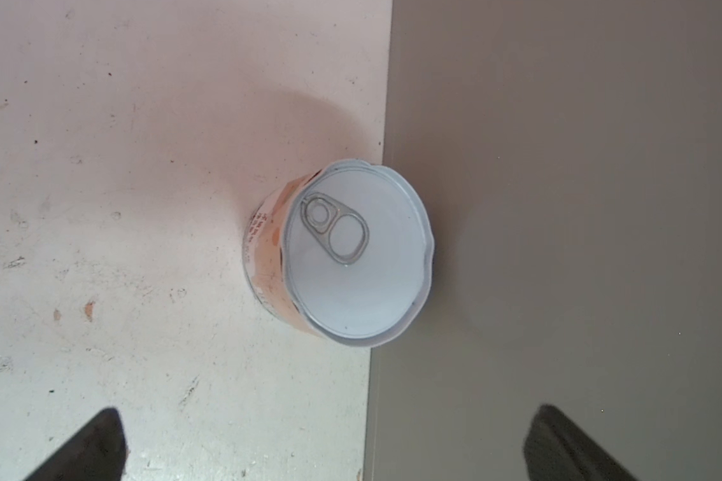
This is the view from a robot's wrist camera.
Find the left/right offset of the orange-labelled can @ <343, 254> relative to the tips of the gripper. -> 1.0 cm to the right
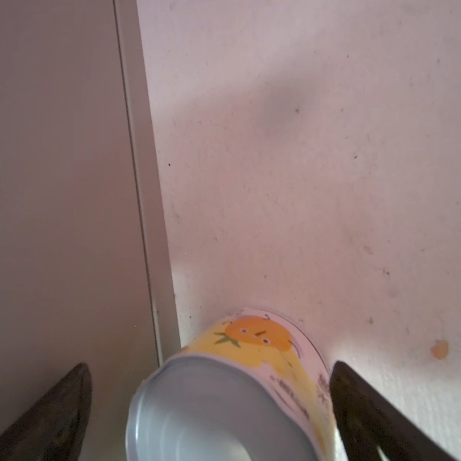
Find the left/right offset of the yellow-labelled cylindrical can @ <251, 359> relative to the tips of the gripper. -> 1.7 cm to the right
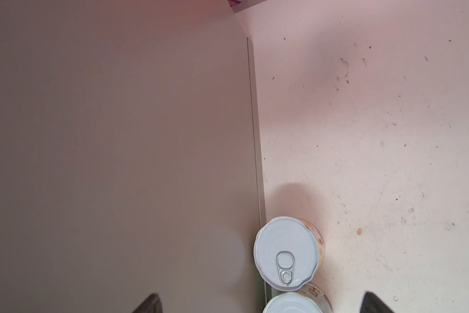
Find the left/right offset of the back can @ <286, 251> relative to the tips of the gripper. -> 3.6 cm to the right
